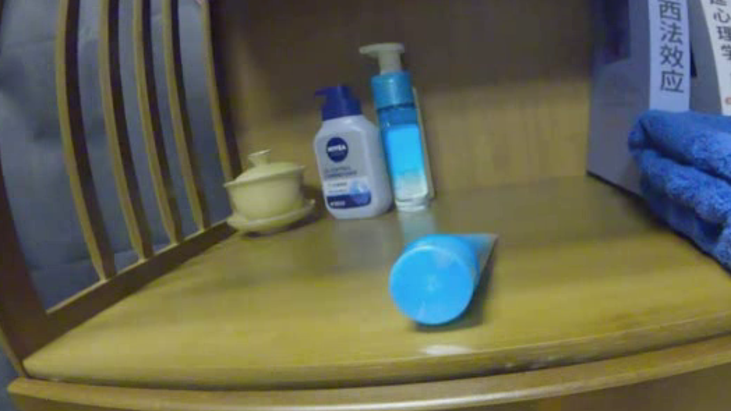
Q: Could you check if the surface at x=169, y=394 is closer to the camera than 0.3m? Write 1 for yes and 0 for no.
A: 1
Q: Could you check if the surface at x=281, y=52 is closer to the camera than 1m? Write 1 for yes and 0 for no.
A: 1
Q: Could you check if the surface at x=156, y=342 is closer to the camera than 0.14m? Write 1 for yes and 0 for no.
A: 0
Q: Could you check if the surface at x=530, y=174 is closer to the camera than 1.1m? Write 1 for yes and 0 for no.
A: 1
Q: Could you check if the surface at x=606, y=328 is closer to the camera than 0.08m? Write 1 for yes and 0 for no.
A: 0
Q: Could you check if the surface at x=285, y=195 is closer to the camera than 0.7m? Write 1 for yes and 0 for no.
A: 1
